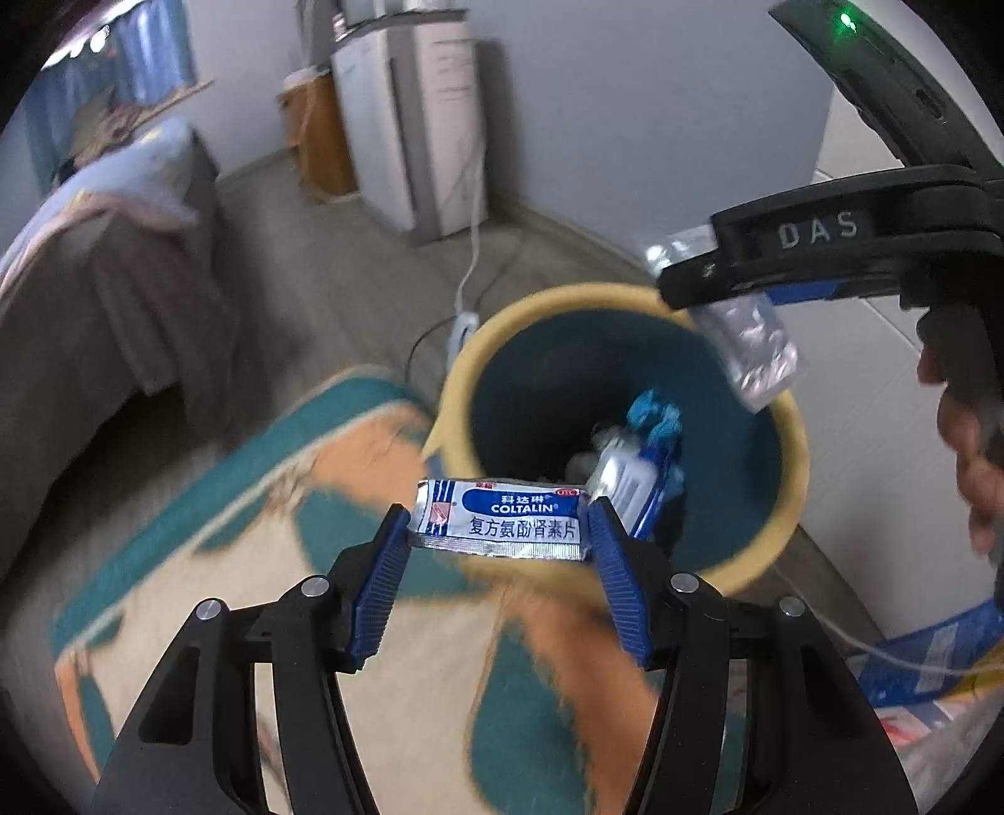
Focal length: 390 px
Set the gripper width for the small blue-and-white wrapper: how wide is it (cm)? 2.3 cm
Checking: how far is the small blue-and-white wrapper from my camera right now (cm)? 11.1 cm
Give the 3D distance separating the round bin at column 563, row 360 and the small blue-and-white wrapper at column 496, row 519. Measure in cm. 24.7 cm
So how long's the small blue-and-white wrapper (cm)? 5.0 cm
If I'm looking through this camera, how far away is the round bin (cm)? 33.8 cm
